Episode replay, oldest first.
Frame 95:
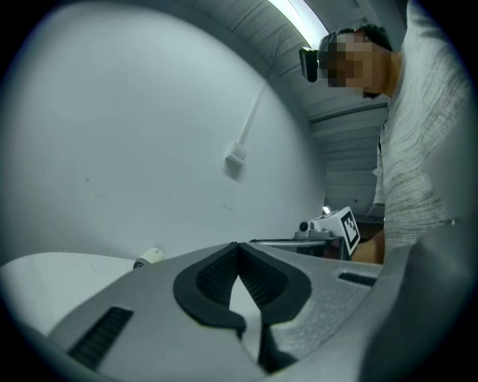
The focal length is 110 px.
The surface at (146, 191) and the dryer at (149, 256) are 22.4 centimetres apart.
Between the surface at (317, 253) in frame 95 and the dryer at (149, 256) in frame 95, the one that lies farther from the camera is the dryer at (149, 256) in frame 95.
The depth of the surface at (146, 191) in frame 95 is 34.3 centimetres.
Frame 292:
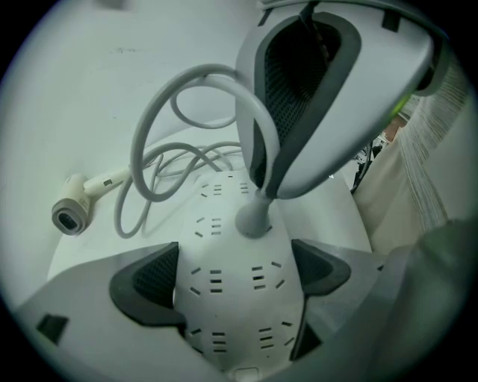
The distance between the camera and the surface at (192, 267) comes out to 7.0 centimetres.
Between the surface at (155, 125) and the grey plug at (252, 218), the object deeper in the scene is the surface at (155, 125).
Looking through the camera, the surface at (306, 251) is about 6.5 centimetres away.
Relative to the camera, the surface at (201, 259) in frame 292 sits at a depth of 7.4 centimetres.
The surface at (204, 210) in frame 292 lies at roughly 10.3 centimetres from the camera.
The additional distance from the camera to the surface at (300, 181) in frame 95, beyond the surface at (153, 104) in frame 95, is 73.2 centimetres.
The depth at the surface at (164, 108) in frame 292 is 29.6 centimetres.
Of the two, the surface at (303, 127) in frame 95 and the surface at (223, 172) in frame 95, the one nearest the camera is the surface at (223, 172) in frame 95.
